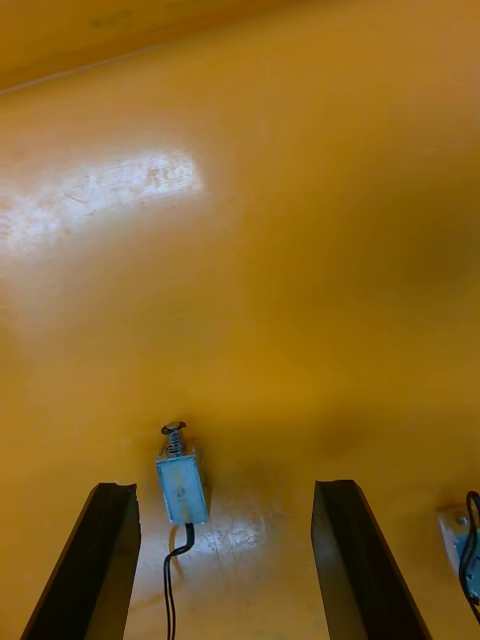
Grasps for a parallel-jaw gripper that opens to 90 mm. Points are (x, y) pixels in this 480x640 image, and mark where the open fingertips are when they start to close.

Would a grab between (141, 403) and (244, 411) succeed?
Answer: No

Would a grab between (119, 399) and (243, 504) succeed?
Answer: No

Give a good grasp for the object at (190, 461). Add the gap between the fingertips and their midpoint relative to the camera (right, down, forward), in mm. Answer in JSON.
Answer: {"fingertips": [[134, 495], [249, 502]], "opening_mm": 35, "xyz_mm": [-12, 56, 117]}

